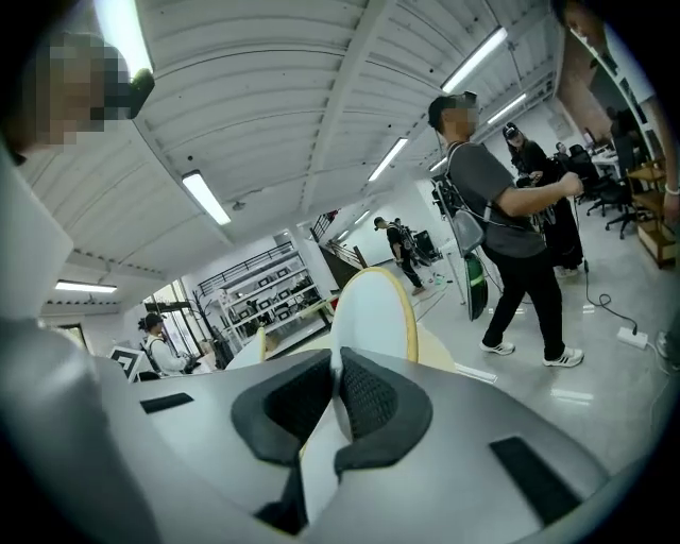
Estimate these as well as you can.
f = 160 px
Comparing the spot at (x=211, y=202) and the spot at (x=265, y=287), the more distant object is the spot at (x=265, y=287).
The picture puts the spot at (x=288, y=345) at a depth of 3.15 m.
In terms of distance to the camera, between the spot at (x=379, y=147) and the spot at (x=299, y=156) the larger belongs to the spot at (x=379, y=147).
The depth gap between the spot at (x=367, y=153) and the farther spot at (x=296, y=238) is 1.04 m.
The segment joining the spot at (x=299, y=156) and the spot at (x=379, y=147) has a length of 1.82 m.
